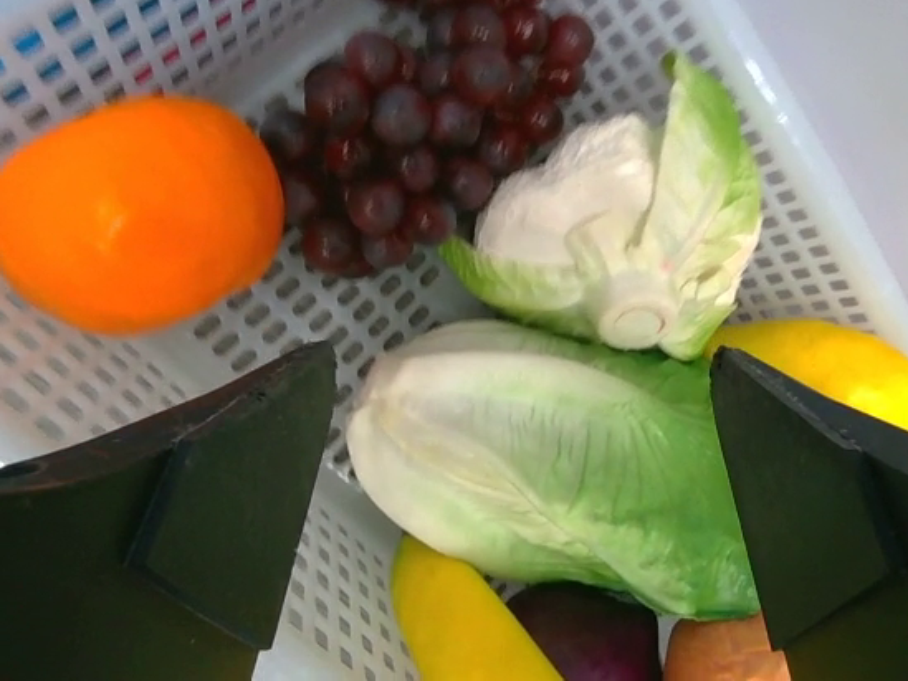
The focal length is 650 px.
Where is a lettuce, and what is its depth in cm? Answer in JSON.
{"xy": [546, 466], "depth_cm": 21.6}
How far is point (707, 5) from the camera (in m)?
0.240
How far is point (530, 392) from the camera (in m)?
0.223
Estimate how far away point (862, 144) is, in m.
0.264
